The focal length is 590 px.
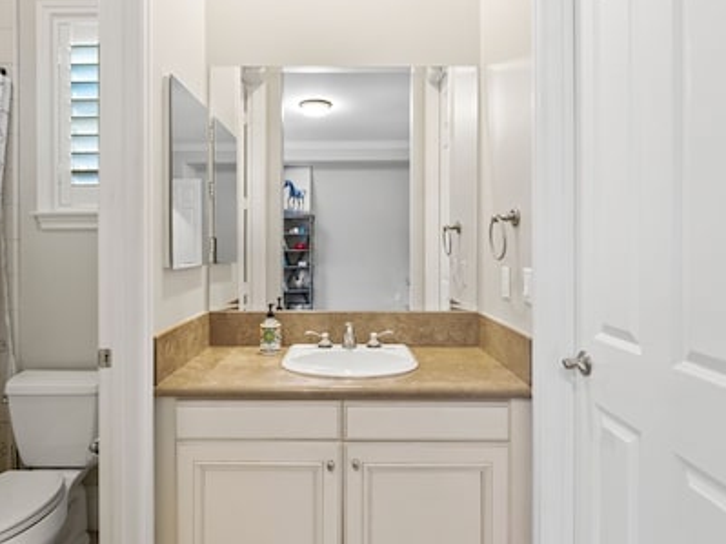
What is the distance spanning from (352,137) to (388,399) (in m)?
1.08

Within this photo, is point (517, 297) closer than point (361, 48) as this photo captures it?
Yes

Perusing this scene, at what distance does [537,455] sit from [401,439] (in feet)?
1.26

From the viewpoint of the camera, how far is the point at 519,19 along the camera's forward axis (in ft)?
5.97

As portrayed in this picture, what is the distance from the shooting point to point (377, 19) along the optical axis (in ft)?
7.63

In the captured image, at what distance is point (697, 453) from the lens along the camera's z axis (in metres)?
1.05

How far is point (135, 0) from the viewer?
156 cm

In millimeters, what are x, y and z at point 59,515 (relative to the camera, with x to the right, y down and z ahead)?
(-966, 773, 1838)

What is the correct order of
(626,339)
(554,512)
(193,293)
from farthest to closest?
(193,293) > (554,512) > (626,339)

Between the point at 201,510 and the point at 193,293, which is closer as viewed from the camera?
the point at 201,510

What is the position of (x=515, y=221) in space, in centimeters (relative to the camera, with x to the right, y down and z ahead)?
(47, -16, 185)

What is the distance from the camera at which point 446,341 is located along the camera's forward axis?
2.34 m

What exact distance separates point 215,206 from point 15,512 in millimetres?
1188

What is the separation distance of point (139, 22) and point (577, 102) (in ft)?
3.91

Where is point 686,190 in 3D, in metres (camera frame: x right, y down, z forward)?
(0.57, -0.15, 1.07)

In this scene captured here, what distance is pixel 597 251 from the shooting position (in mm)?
1443

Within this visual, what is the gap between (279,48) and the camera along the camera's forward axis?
2.31m

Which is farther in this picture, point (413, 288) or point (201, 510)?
point (413, 288)

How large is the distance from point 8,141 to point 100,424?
137 cm

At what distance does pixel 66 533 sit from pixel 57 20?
202cm

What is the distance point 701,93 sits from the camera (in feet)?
3.36

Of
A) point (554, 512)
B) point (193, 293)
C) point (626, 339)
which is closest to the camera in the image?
point (626, 339)

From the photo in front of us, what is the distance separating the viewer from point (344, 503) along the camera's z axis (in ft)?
5.80
